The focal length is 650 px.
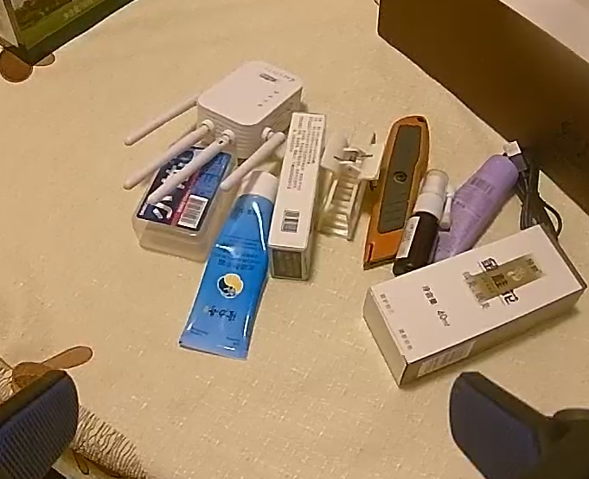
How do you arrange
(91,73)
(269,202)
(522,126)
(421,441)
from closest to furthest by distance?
(421,441) → (269,202) → (522,126) → (91,73)

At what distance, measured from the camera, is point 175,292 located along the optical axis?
0.452 metres

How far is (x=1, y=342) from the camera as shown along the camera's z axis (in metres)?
0.423

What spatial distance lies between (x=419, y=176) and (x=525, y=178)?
0.089 metres

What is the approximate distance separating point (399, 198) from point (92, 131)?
0.892ft

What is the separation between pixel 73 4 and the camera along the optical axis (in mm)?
595

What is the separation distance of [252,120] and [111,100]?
16.0cm

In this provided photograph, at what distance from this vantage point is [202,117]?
0.501 meters

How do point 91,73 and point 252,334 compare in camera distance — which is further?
point 91,73

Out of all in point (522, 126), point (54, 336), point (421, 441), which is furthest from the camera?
point (522, 126)

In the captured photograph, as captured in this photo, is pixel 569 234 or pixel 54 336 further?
pixel 569 234

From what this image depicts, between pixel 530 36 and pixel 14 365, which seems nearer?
pixel 14 365

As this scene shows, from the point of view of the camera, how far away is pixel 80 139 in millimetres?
538

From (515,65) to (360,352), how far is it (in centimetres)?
25.7

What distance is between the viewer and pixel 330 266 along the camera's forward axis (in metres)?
0.466

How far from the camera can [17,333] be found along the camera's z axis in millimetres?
429

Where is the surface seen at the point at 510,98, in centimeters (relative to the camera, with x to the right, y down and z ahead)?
(18.0, -11.6, 50.7)

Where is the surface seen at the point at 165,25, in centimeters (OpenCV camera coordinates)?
(-13.2, -22.0, 63.0)

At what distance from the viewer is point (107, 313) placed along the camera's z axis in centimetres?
44.2

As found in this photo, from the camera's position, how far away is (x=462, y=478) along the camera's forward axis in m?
0.376

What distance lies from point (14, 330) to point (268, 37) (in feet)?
1.207

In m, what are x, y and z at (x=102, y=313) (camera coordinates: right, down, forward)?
(-0.135, 0.052, 0.441)

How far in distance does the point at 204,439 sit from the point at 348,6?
1.521 ft
